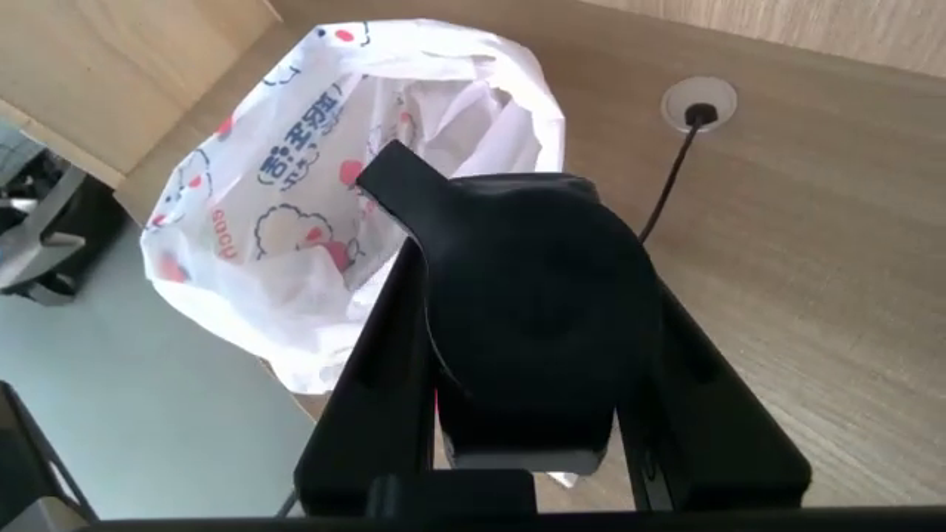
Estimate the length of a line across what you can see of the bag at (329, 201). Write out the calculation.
Physical size ≈ 31.1 cm
Opposite edges: (201, 324), (500, 39)
Size in the image = sqrt((500 - 201)^2 + (324 - 39)^2) = 413 px
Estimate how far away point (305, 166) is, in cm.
43.2
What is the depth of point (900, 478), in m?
0.27
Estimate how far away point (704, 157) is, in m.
0.39
